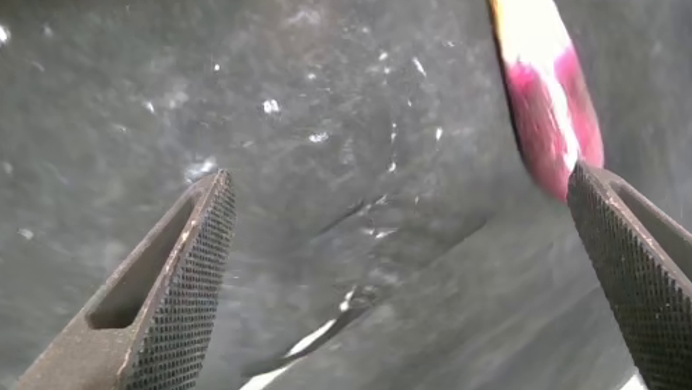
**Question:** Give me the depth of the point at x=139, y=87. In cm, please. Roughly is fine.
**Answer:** approximately 20 cm

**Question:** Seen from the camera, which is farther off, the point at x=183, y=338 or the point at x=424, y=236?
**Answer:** the point at x=424, y=236

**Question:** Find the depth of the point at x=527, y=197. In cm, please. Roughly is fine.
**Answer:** approximately 30 cm

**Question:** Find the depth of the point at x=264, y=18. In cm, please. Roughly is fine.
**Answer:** approximately 22 cm

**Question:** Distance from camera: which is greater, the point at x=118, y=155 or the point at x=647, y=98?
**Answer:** the point at x=647, y=98

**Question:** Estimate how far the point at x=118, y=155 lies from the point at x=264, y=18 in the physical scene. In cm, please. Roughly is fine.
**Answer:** approximately 9 cm

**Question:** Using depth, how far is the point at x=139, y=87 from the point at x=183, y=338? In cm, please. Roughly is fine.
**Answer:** approximately 15 cm

